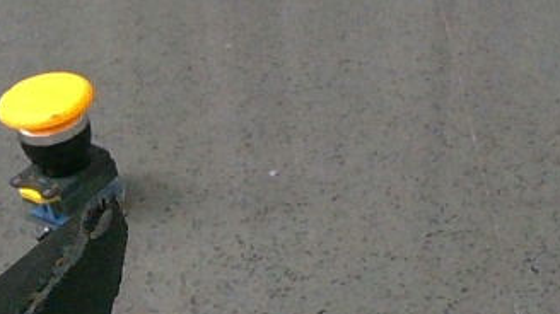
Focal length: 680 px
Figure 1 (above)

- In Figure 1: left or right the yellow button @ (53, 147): Left
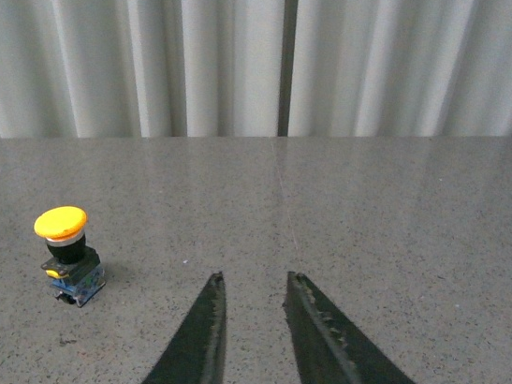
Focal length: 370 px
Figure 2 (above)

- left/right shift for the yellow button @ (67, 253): Left by 12 centimeters
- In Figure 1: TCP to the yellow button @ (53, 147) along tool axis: 16 centimeters
